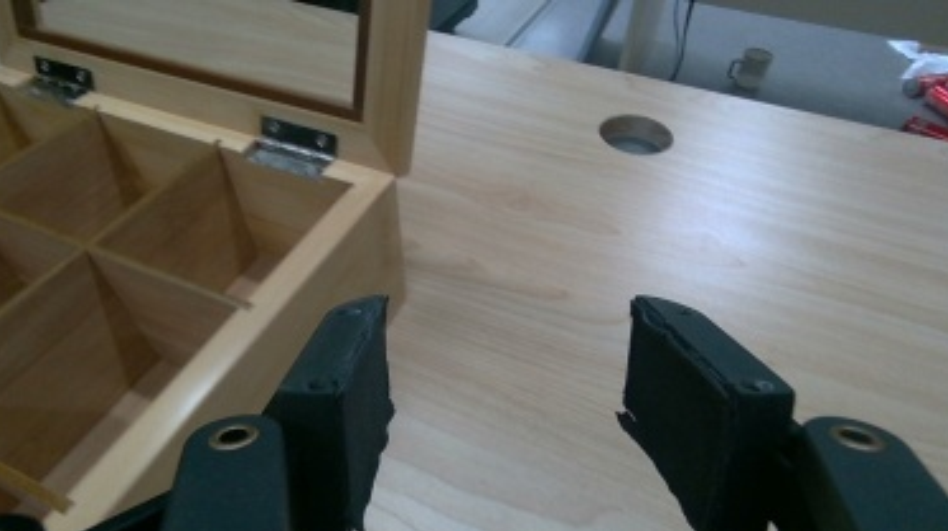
Suppose the picture is rotated 270 degrees clockwise. Is the lid then in the bottom or top half?
[A] bottom [B] top
A
If the lid swapped spots with whatever lies at the centre of the frame, would the lid head left or right?
[A] left [B] right
B
